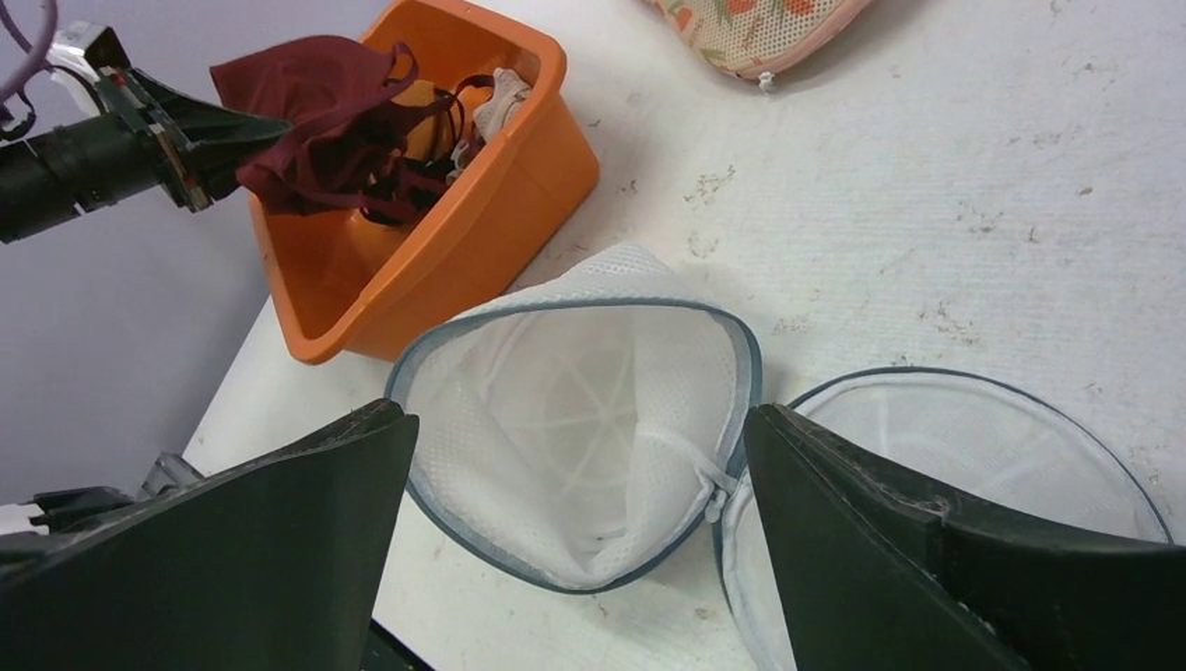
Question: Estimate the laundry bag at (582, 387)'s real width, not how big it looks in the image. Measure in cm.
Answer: 17.9 cm.

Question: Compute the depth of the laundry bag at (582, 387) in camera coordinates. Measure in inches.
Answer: 15.7 in.

